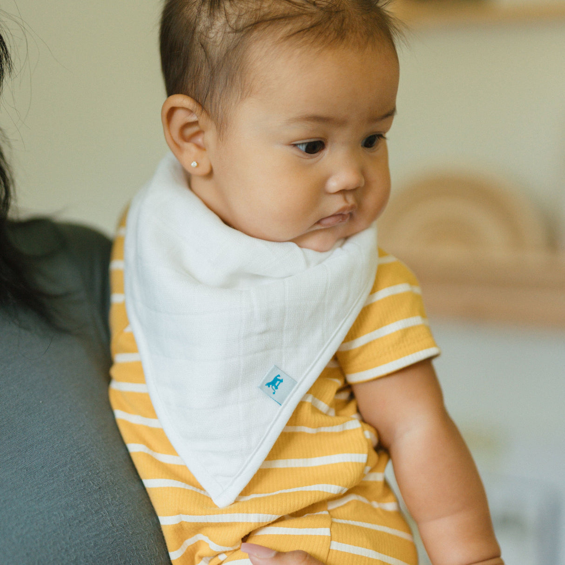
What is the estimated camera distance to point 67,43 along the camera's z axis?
85.2 inches

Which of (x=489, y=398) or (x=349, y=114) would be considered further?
(x=489, y=398)

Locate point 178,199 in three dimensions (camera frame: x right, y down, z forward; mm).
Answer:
(-129, -102, 740)

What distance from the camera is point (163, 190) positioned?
0.76m

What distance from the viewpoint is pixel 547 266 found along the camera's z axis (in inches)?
81.0

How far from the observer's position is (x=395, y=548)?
2.27ft

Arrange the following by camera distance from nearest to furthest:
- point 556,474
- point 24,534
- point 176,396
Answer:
point 24,534, point 176,396, point 556,474

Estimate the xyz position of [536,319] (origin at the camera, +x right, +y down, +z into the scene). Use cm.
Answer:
(90, 13, 211)

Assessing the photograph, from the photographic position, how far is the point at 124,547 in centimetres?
61

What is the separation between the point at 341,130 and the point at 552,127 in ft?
5.85

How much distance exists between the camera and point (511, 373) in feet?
7.24

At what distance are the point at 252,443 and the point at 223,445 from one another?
0.10ft

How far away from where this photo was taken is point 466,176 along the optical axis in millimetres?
2180

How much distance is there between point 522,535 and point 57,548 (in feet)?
3.86

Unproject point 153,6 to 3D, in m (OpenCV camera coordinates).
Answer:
(-0.46, -0.98, 2.13)

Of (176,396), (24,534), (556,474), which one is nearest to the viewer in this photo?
(24,534)

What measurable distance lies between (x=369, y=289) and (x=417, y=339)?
8cm

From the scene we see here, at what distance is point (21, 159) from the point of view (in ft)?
7.29

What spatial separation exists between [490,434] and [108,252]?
5.15 feet

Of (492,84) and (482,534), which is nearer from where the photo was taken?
(482,534)

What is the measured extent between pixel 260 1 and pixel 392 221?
1724mm

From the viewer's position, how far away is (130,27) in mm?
2242

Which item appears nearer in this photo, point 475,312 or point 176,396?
point 176,396
